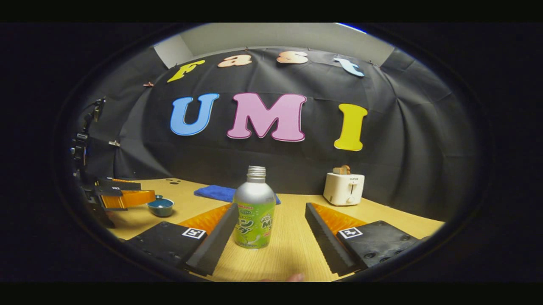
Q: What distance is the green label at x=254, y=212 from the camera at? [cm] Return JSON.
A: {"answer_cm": 17.8}
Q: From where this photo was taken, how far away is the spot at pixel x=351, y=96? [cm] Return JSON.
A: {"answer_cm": 59.6}
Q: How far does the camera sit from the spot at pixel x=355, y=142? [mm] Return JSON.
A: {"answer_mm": 606}
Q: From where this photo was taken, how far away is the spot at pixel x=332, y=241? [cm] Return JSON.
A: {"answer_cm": 6.6}
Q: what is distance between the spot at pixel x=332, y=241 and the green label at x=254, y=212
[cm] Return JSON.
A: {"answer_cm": 13.2}
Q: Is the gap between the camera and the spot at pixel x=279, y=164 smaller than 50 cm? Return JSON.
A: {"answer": false}
